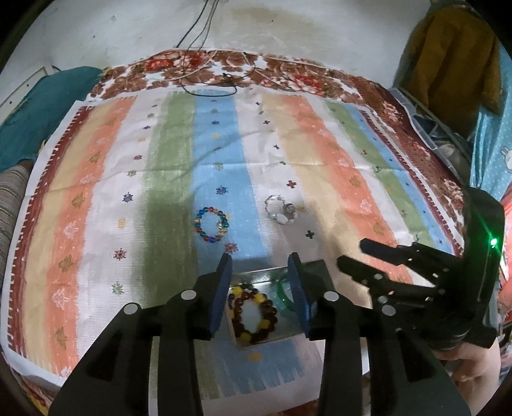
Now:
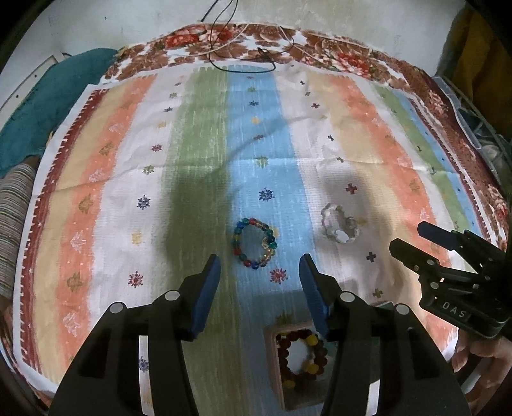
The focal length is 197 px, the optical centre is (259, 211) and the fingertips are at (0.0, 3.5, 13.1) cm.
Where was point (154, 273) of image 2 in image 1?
[134, 249]
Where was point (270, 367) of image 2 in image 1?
[226, 321]
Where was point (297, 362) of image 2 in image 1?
[250, 320]
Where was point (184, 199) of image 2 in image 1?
[159, 195]
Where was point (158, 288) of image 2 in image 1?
[137, 259]
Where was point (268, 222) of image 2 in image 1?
[223, 210]
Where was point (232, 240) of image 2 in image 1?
[195, 223]
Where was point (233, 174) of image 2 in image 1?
[196, 176]
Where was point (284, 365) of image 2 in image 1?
[239, 321]
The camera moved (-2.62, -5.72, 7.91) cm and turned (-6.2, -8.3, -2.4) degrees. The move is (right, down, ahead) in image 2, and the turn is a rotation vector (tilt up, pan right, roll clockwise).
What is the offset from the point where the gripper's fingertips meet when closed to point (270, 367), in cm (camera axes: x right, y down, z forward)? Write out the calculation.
Match in image 1: (226, 321)
Lens distortion: too large to triangulate
Depth by eye: about 17.7 cm
Right of the camera: about 1.3 cm
Down from the camera: about 18.3 cm
Offset = (right, down, depth) - fingertips = (1.3, 18.3, 17.7) - (0.0, 3.5, 13.1) = (1.3, 14.8, 4.6) cm
If I closed now, would that point be between the fingertips? no
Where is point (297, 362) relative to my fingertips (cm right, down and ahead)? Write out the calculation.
Match in image 1: (250, 320)
Lens distortion: too large to triangulate
Depth by eye: about 18.2 cm
Right of the camera: about 4.5 cm
Down from the camera: about 18.1 cm
Offset = (right, down, depth) - fingertips = (4.5, 18.1, 18.2) - (0.0, 3.5, 13.1) = (4.5, 14.6, 5.1) cm
If I closed now, would that point be between the fingertips? no
